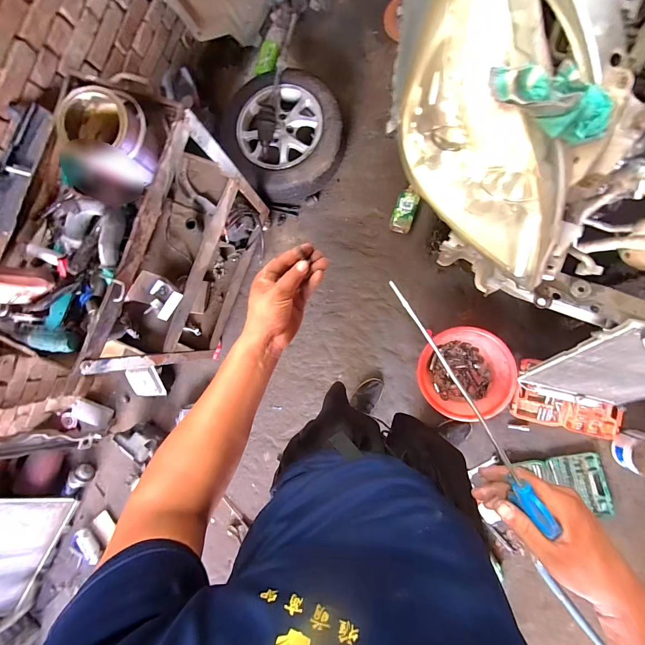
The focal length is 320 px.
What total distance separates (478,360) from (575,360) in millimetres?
387

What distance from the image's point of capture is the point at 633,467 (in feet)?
3.910

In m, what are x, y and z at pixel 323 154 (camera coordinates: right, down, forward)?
(0.004, -0.726, 1.363)

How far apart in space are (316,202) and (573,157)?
1189 mm

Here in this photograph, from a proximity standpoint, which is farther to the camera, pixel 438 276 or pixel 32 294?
pixel 438 276

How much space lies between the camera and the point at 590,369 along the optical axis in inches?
40.12

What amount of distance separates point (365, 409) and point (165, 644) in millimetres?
1268

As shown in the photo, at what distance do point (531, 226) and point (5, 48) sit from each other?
4.984 feet

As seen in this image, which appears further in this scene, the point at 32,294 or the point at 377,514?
the point at 32,294

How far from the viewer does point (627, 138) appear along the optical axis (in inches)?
16.78

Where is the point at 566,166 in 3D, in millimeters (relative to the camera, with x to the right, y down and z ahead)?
(354, -226, 459)

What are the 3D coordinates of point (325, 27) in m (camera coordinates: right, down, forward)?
(0.015, -1.456, 1.561)

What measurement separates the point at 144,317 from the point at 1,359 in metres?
0.600

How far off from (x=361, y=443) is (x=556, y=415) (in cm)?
114.6

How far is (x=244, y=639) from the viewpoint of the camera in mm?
194

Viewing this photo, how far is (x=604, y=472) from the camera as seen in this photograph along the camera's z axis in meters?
1.292

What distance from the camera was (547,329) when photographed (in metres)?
1.310

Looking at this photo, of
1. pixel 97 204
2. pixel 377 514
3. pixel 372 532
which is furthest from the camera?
pixel 97 204

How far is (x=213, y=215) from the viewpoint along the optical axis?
1.165 metres

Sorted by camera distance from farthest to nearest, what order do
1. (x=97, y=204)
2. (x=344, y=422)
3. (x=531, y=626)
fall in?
(x=531, y=626) → (x=97, y=204) → (x=344, y=422)

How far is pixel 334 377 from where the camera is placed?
148.9 cm

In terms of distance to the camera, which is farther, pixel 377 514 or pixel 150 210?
pixel 150 210

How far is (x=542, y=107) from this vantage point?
397 mm
